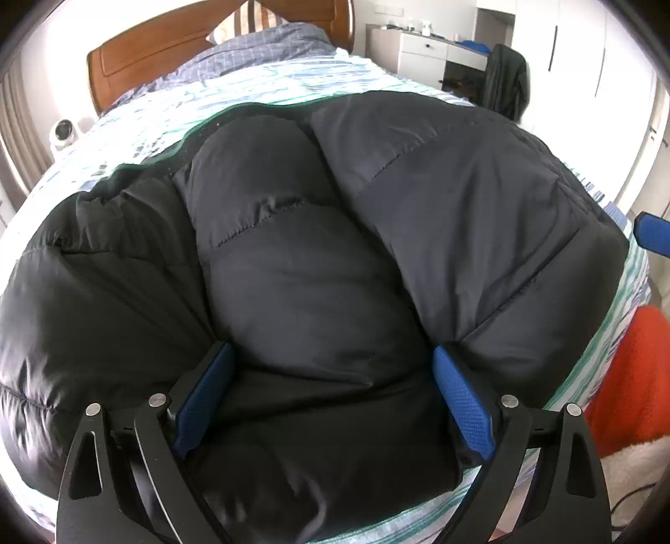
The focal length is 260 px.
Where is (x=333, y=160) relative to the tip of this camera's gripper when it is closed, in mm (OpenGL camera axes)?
(0, 106, -16)

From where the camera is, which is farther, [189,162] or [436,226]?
[189,162]

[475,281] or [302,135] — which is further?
[302,135]

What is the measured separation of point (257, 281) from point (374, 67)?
3.352 feet

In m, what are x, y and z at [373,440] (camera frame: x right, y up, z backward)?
(0.013, -0.055, -0.073)

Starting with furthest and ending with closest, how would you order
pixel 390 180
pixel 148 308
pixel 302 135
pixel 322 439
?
1. pixel 302 135
2. pixel 390 180
3. pixel 148 308
4. pixel 322 439

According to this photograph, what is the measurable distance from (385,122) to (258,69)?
111.9 cm

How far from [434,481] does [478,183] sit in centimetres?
12.9

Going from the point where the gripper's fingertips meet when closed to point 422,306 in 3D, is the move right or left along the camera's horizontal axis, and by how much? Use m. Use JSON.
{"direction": "right", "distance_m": 0.039}

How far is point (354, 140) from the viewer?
14.2cm

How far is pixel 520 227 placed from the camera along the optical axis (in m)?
0.095

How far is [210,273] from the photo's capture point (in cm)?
12.1

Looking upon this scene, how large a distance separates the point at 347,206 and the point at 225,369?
0.101 metres

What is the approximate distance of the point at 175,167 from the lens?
0.534 feet

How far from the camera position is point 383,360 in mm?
91

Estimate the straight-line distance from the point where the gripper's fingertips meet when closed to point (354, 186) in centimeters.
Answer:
8.6

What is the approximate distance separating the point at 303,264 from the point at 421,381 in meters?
0.069

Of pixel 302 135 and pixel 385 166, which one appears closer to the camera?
pixel 385 166

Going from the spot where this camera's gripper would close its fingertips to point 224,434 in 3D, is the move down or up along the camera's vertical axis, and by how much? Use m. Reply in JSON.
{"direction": "down", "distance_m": 0.021}

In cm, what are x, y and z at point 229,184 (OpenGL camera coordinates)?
(-5.8, 5.1, -12.8)

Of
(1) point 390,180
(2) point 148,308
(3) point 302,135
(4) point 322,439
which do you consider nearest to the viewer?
(4) point 322,439

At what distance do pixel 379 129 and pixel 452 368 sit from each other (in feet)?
0.445

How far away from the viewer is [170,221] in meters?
0.129

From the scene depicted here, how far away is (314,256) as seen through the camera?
0.355ft

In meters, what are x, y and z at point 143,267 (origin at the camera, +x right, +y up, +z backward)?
(-0.099, 0.005, -0.108)

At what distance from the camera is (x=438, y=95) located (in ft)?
1.510

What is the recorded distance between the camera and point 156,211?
129 millimetres
